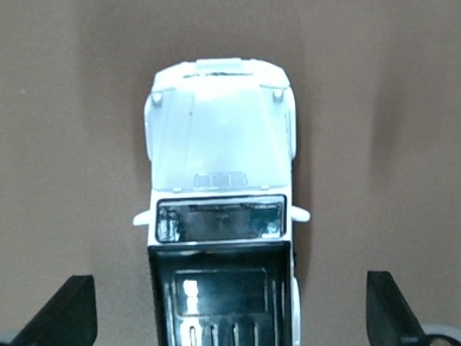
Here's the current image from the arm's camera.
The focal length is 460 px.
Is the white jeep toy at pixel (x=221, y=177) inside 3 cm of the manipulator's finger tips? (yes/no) no
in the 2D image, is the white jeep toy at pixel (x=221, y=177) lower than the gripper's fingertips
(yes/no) no
